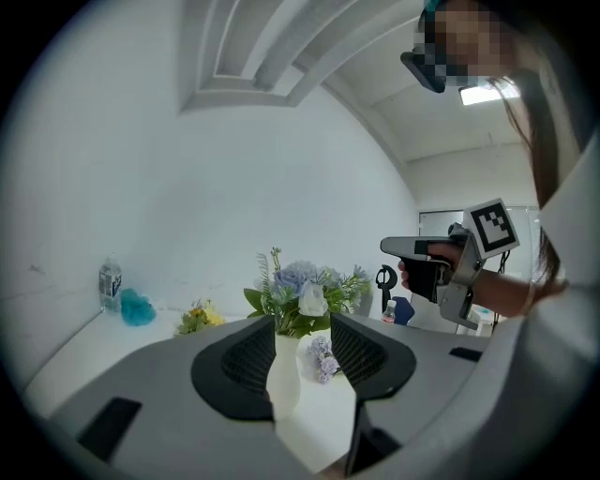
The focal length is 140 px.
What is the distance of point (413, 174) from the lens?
87.12 inches

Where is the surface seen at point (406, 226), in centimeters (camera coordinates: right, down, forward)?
(149.7, -22.4, 178.1)

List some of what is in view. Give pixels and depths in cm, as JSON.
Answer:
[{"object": "lilac sprig", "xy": [322, 361], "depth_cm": 31.1}]

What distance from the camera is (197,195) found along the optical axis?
47.4 cm

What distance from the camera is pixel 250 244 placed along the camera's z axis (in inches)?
23.86

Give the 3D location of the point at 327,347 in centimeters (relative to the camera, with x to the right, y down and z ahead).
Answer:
(7.3, 31.4, 36.1)

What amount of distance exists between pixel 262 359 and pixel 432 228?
3170 millimetres

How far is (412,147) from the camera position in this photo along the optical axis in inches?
72.92

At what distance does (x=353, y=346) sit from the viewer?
7.7 cm

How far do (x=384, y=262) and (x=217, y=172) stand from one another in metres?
1.563

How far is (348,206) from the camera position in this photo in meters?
0.980

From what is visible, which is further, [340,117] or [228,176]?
[340,117]

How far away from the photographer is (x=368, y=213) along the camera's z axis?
1.144 metres

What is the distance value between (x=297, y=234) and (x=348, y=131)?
1.041m

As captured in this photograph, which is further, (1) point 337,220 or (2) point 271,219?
(1) point 337,220

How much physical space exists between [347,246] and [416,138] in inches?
93.83

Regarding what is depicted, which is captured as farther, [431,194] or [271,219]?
[431,194]

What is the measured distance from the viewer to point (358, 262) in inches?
41.90
